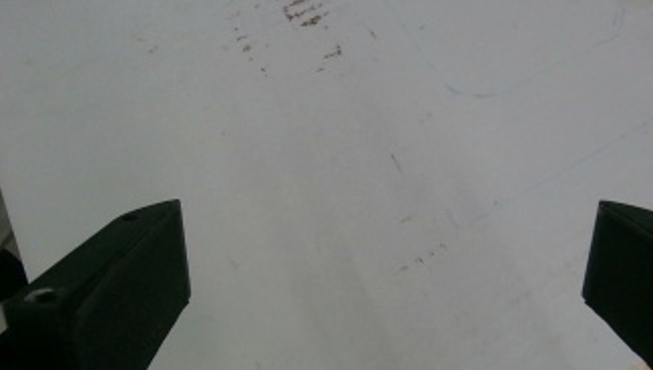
Okay, how far behind the surface at (539, 292) does the surface at (595, 61) sit in centimeters?

From the camera, the surface at (595, 61) is more distant than the surface at (539, 292) by 6.2 cm.

please estimate depth for the surface at (137, 177)
[centimeters]

Looking through the camera, the surface at (137, 177) is about 29.0 cm away.

In this image, is the surface at (439, 99) over 20 cm away from the camera?

Yep

